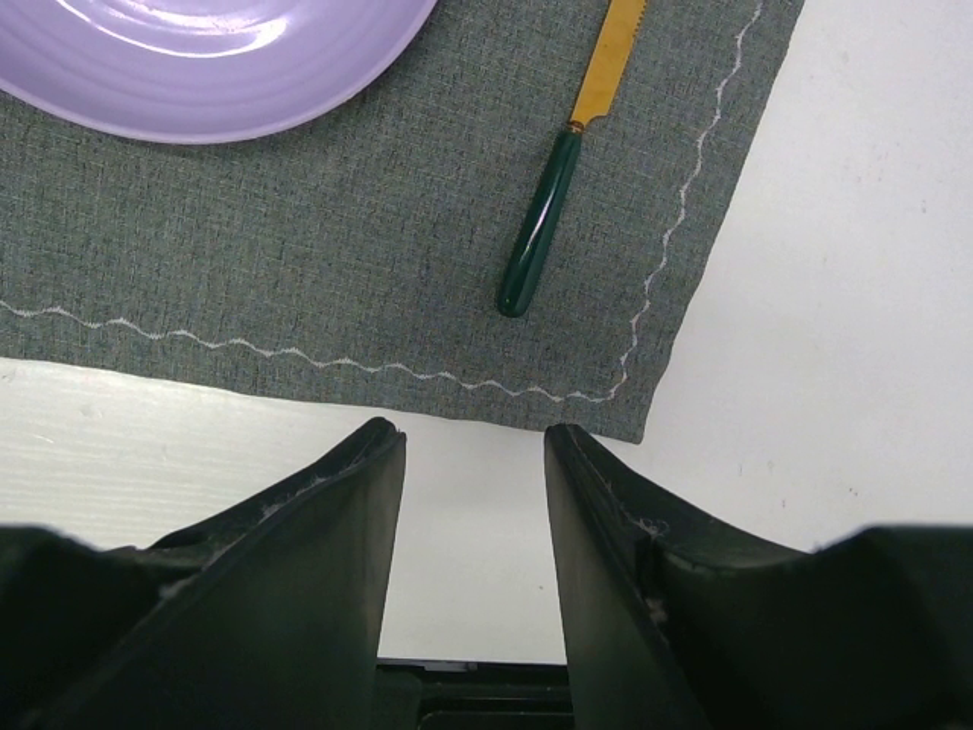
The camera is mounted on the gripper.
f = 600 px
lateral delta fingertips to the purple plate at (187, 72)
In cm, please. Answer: left by 10.4
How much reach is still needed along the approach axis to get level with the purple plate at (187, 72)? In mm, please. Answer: 133
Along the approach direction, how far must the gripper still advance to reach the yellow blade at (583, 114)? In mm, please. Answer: 158
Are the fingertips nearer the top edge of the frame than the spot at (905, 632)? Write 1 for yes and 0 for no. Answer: 1
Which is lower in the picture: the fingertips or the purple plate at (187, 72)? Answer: the fingertips
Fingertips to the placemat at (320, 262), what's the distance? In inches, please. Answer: 5.2
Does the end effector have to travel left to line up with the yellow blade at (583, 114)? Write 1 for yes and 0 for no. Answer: 0
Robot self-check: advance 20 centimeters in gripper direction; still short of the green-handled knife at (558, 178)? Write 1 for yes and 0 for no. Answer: 0
